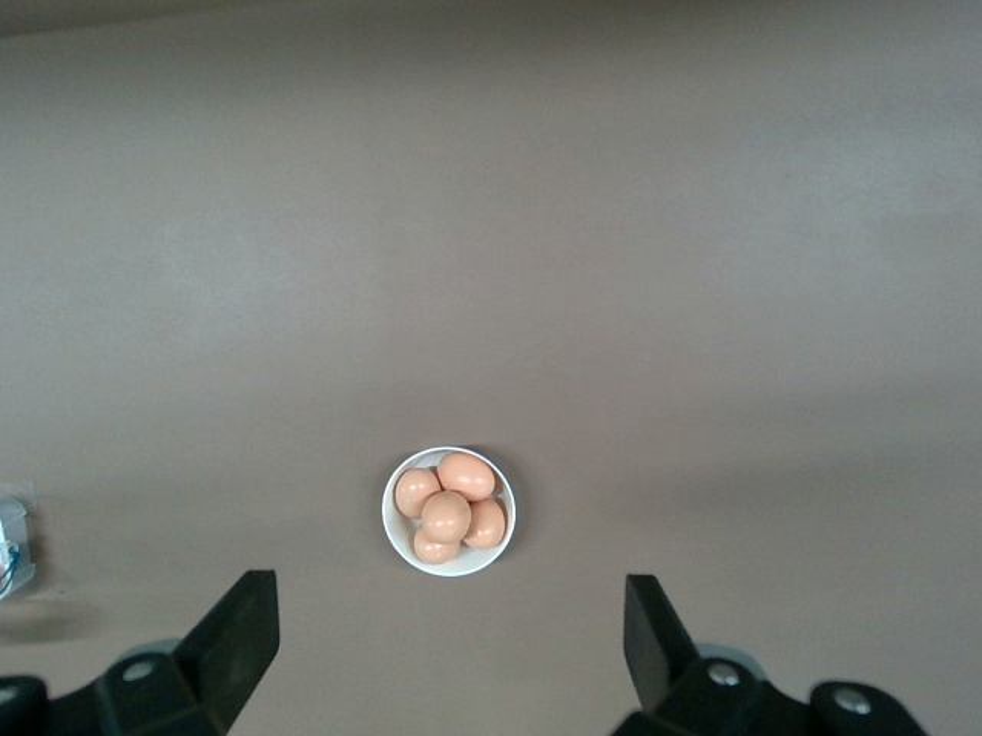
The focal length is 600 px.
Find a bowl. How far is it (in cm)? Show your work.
Position in the image: (401, 528)
Opposite edges: (382, 511), (514, 511)
Span in the image = 514 - 382 = 132 px
Actual span ≈ 12.1 cm
Distance = focal length × actual span / span in the image = 600 × 12.1 / 132 = 55.0 cm
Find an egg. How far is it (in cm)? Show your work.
Position in the image: (465, 474)
Opposite edges: (439, 462), (492, 489)
Span in the image = √((492 - 439)² + (489 - 462)²) = 59 px
Actual span ≈ 5.4 cm
Distance = focal length × actual span / span in the image = 600 × 5.4 / 59 = 54.9 cm
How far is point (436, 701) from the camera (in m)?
0.595
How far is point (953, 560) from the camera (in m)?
0.560
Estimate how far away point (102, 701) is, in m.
0.098
